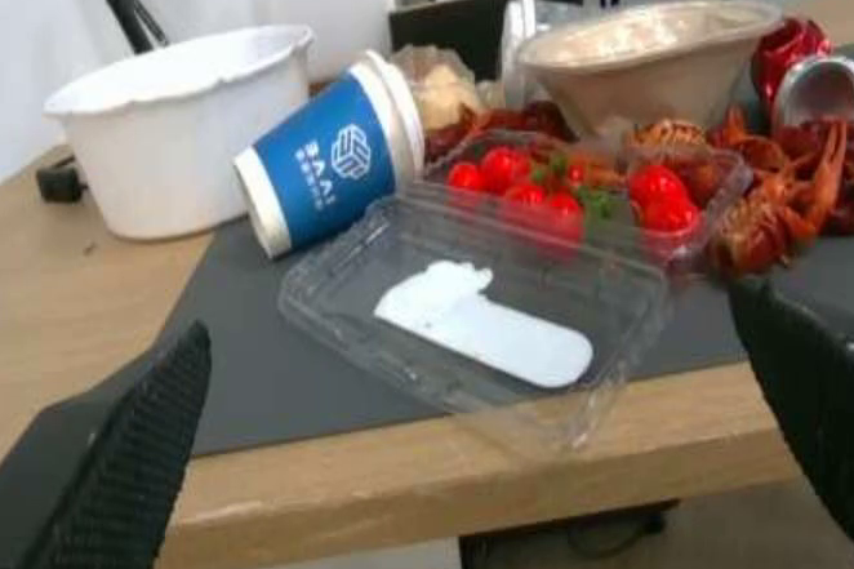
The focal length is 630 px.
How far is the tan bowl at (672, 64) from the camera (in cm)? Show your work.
Physical size ≈ 14.4 cm
Opposite edges: (535, 79), (749, 57)
Size in the image = √((749 - 535)² + (79 - 57)²) = 215 px
Distance from the camera = focal length · physical size / size in the image = 630 · 14.4 / 215 = 42.2 cm
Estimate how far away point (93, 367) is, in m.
0.350
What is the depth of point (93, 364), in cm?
35.3
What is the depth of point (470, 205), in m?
0.369
